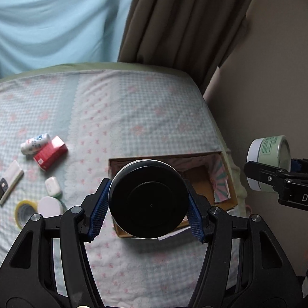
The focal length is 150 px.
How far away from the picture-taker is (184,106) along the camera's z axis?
0.592 metres

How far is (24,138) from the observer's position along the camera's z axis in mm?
356

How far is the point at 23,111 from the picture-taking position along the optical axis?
0.388 metres

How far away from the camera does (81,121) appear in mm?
445

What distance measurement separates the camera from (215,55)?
0.639 metres

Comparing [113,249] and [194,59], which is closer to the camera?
[113,249]

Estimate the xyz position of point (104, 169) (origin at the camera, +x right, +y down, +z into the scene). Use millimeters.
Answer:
(-143, 46, 404)

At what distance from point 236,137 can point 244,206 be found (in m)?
0.374

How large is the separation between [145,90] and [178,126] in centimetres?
21.2

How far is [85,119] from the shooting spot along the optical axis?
453 millimetres

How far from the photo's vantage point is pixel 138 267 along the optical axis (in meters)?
0.302

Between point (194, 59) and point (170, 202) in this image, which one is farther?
point (194, 59)

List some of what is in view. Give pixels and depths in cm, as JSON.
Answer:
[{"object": "pale blue-and-white checked cover", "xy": [122, 113], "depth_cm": 49.9}]

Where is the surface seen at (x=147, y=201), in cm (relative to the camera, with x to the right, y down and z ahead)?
(-0.4, 2.9, 8.4)

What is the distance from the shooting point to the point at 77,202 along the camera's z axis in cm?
34.5

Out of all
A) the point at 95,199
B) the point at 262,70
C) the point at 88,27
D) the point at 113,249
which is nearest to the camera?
the point at 95,199

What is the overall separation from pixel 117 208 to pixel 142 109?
0.486 meters

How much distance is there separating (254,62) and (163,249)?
0.839 metres
